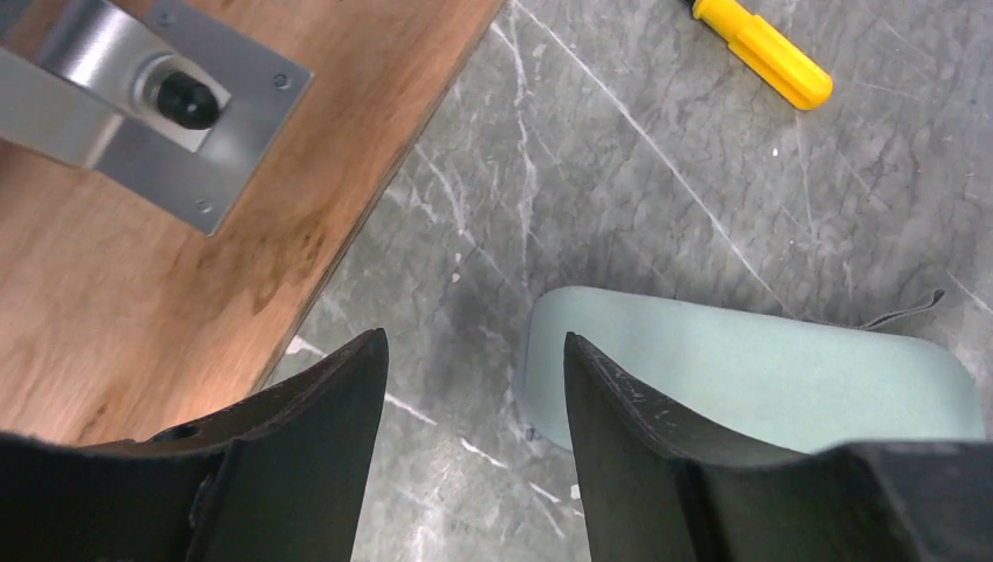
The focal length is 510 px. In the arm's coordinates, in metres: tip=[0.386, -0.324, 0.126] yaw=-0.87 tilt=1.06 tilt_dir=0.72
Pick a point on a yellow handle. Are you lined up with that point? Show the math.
Yellow handle: at (761, 53)
Going straight down, the gripper lands at: (494, 356)
Gap right in the image ≈ 0.137 m
Gap up in the image ≈ 0.153 m
Image right, in the arm's axes = (cos(yaw), sin(yaw)) = (cos(-0.87), sin(-0.87)) = (0.645, -0.764)
Image up, in the arm's axes = (-sin(yaw), cos(yaw)) = (0.764, 0.645)
Move = gap right × image right + gap up × image up = 0.137 × (0.645, -0.764) + 0.153 × (0.764, 0.645) = (0.205, -0.006) m
Goal = tip + move = (0.386, -0.324) + (0.205, -0.006) = (0.591, -0.330) m
Distance to move = √(0.205² + (-0.006)²) = 0.205 m
Lined up (within 0.02 m)? 0.205 ≥ 0.02, so no
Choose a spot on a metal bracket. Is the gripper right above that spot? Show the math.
Metal bracket: at (141, 105)
Going straight down, the gripper lands at: (494, 356)
Gap right in the image ≈ -0.148 m
Gap up in the image ≈ 0.101 m
Image right, in the arm's axes = (cos(yaw), sin(yaw)) = (cos(-0.87), sin(-0.87)) = (0.645, -0.764)
Image up, in the arm's axes = (-sin(yaw), cos(yaw)) = (0.764, 0.645)
Move = gap right × image right + gap up × image up = -0.148 × (0.645, -0.764) + 0.101 × (0.764, 0.645) = (-0.018, 0.178) m
Goal = tip + move = (0.386, -0.324) + (-0.018, 0.178) = (0.368, -0.146) m
Distance to move = √((-0.018)² + 0.178²) = 0.179 m
Lined up (within 0.02 m)? 0.179 ≥ 0.02, so no
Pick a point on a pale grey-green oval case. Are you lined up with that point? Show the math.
Pale grey-green oval case: at (750, 375)
Going straight down, the gripper lands at: (494, 356)
Gap right in the image ≈ 0.102 m
Gap up in the image ≈ -0.009 m
Image right, in the arm's axes = (cos(yaw), sin(yaw)) = (cos(-0.87), sin(-0.87)) = (0.645, -0.764)
Image up, in the arm's axes = (-sin(yaw), cos(yaw)) = (0.764, 0.645)
Move = gap right × image right + gap up × image up = 0.102 × (0.645, -0.764) + (-0.009) × (0.764, 0.645) = (0.059, -0.084) m
Goal = tip + move = (0.386, -0.324) + (0.059, -0.084) = (0.445, -0.408) m
Distance to move = √(0.059² + (-0.084)²) = 0.103 m
Lined up (within 0.02 m)? 0.103 ≥ 0.02, so no
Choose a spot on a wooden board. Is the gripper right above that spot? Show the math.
Wooden board: at (176, 269)
Going straight down, the gripper lands at: (494, 356)
Gap right in the image ≈ -0.160 m
Gap up in the image ≈ 0.041 m
Image right, in the arm's axes = (cos(yaw), sin(yaw)) = (cos(-0.87), sin(-0.87)) = (0.645, -0.764)
Image up, in the arm's axes = (-sin(yaw), cos(yaw)) = (0.764, 0.645)
Move = gap right × image right + gap up × image up = -0.160 × (0.645, -0.764) + 0.041 × (0.764, 0.645) = (-0.072, 0.149) m
Goal = tip + move = (0.386, -0.324) + (-0.072, 0.149) = (0.314, -0.175) m
Distance to move = √((-0.072)² + 0.149²) = 0.165 m
Lined up (within 0.02 m)? 0.165 ≥ 0.02, so no
